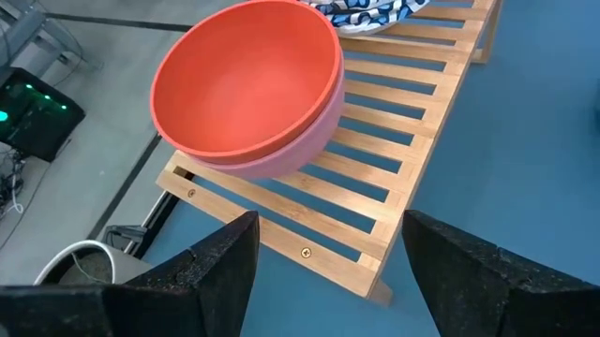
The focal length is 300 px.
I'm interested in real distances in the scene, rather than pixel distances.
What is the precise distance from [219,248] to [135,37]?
3.155m

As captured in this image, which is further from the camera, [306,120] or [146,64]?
[146,64]

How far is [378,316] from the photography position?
0.363 metres

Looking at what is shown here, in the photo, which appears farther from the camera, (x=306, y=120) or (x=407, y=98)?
(x=407, y=98)

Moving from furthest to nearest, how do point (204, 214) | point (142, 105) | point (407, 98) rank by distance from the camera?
point (142, 105) > point (204, 214) > point (407, 98)

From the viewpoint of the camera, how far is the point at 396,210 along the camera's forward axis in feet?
0.776

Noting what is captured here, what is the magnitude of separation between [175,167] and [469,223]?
13.94 inches

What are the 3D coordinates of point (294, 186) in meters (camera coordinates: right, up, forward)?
(-0.007, -0.013, 0.274)

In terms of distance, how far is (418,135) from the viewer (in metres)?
0.256

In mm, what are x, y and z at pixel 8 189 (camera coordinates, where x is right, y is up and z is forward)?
(-2179, -130, 2226)

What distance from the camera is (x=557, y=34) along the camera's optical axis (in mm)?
442

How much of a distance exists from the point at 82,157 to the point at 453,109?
8.041 feet

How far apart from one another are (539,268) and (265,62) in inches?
10.01

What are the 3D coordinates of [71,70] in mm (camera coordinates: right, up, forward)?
(-2083, 914, 2703)

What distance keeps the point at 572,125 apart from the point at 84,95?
3.033 metres

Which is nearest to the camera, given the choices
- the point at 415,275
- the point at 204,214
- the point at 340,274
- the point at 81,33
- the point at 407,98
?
the point at 415,275

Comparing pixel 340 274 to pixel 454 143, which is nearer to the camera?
pixel 340 274

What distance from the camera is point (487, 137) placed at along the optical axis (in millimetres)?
410

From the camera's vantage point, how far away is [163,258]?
1.748 ft

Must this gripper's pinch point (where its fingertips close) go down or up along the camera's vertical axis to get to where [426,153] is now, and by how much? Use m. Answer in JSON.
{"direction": "up", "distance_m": 0.035}

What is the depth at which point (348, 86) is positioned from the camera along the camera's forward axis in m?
0.298

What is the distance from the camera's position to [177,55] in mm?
243

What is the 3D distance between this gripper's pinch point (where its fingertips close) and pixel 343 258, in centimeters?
13.5

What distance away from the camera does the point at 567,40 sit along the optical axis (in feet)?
1.419

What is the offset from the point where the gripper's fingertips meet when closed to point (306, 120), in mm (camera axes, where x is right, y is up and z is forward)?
(-8, 52, 86)

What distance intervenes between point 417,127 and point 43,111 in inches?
114.80

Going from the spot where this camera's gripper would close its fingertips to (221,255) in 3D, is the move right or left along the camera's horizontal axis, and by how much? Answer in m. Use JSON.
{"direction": "left", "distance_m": 0.029}
